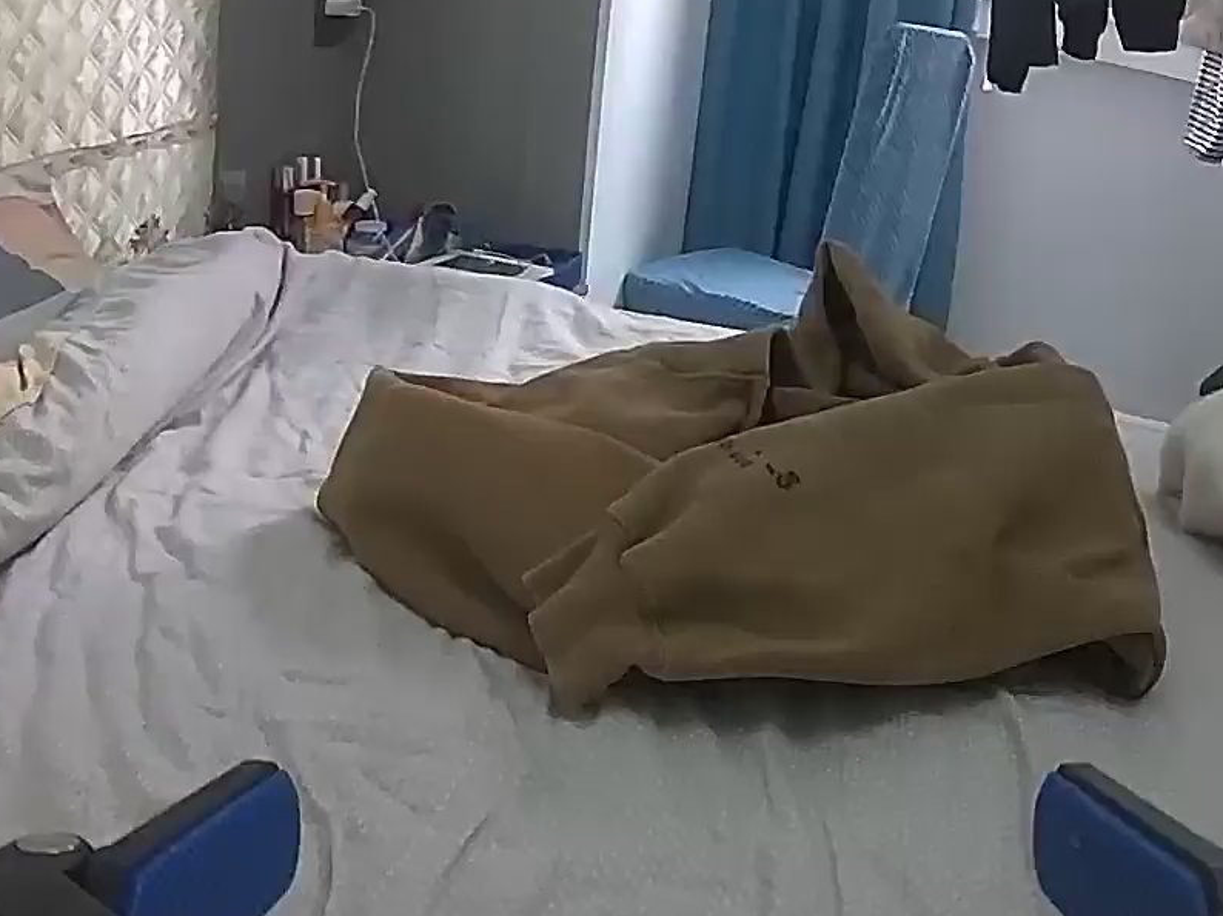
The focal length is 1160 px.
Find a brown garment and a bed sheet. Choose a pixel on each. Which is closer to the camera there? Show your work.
Brown garment: at (838, 494), depth: about 62.3 cm
Bed sheet: at (692, 884), depth: about 49.1 cm
Compare the depths: 49.1 < 62.3
Answer: bed sheet
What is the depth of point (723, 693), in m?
0.616
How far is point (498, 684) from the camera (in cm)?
62.2
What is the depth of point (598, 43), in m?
1.741
